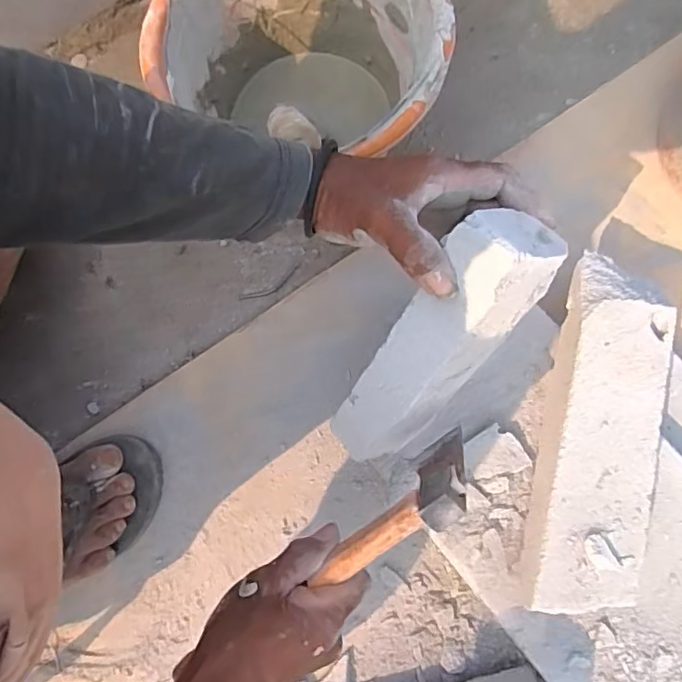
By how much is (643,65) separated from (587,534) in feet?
1.726

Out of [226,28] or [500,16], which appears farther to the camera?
[500,16]

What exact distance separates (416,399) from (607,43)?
54.1 centimetres

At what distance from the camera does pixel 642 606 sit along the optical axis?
1.382ft

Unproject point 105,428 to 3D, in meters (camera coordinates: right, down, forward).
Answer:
(-0.232, 0.086, 0.538)

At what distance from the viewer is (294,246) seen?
23.06 inches

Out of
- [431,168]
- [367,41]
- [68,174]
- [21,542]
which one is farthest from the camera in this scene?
[367,41]

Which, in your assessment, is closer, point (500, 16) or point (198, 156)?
point (198, 156)

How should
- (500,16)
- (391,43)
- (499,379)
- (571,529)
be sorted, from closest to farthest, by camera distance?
(571,529) < (499,379) < (391,43) < (500,16)

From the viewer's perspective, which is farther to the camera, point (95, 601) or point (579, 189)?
point (579, 189)

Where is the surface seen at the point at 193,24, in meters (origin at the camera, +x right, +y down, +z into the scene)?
(-0.132, -0.283, 0.490)

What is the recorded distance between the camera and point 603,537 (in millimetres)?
392

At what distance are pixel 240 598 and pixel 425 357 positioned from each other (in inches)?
7.38

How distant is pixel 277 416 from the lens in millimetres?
537

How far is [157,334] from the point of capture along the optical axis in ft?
1.883

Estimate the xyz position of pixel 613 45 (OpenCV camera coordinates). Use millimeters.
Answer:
(314, -340, 631)

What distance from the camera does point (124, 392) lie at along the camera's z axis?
55.5 cm

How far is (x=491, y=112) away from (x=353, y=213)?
39.9 cm

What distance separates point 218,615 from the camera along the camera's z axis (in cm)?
33.6

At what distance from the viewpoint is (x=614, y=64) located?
24.62 inches

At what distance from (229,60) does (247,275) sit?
0.217 metres

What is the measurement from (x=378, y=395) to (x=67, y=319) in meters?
0.382

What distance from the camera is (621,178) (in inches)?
23.40
